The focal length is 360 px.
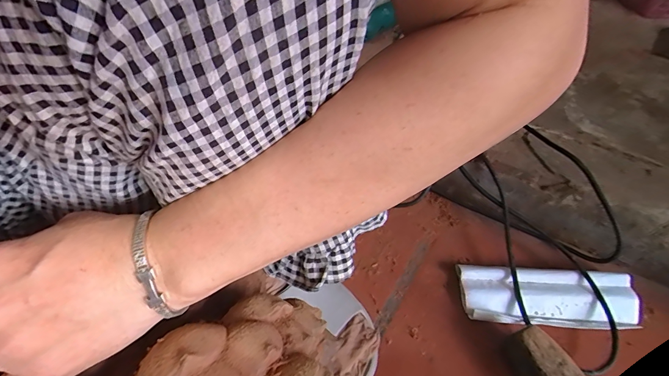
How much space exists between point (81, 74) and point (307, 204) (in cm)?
9.6

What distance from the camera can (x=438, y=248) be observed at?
1.676ft

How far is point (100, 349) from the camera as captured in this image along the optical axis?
0.178m

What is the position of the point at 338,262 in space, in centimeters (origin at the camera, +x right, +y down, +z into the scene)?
(0.3, 5.4, 26.0)

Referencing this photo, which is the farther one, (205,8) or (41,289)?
(41,289)

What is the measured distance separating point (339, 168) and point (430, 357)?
33.9cm

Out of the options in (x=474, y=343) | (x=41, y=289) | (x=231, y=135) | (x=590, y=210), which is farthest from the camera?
(x=590, y=210)

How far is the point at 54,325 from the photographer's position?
16.7cm

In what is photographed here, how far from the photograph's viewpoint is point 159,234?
0.178m

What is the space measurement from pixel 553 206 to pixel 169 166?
0.529 metres

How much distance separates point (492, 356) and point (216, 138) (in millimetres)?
413

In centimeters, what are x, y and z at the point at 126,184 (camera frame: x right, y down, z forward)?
(-12.6, -0.2, 21.5)

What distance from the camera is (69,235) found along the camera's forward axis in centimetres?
17.9

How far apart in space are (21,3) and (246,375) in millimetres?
177

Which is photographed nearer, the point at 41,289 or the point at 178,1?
the point at 178,1

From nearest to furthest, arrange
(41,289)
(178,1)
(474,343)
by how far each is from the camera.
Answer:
(178,1) < (41,289) < (474,343)

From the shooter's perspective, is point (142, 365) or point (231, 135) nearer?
point (231, 135)

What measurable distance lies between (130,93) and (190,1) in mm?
44

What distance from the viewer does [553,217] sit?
1.717ft

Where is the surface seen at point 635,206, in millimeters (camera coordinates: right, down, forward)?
(392, 24, 463)

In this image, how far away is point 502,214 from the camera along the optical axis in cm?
53.8

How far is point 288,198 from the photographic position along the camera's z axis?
0.164 meters

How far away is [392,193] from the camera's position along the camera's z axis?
166 millimetres
